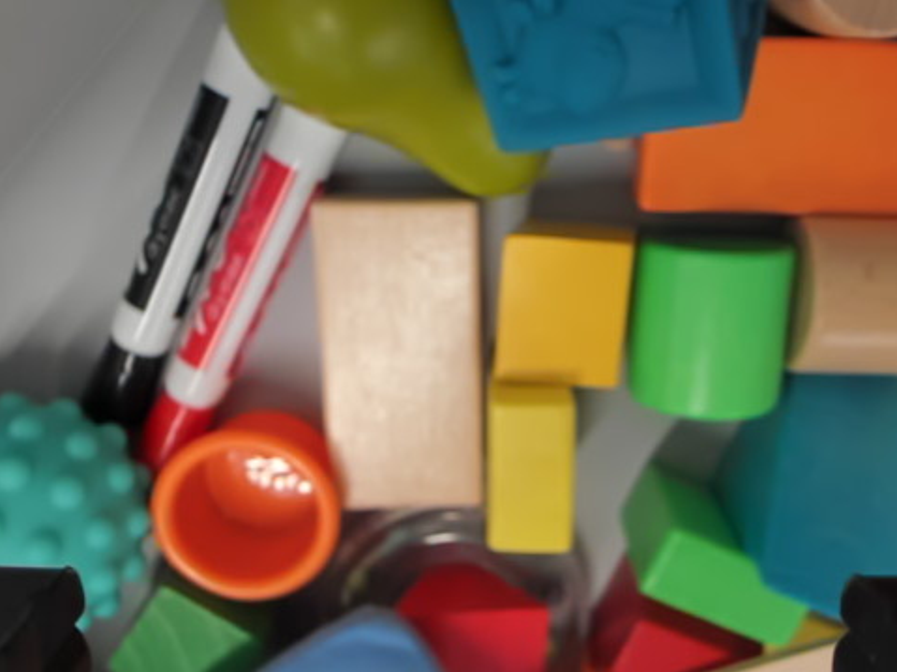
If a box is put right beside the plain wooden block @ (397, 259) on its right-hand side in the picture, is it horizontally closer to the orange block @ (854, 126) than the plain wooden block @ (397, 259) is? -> Yes
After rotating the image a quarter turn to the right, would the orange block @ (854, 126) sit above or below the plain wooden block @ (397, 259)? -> Below
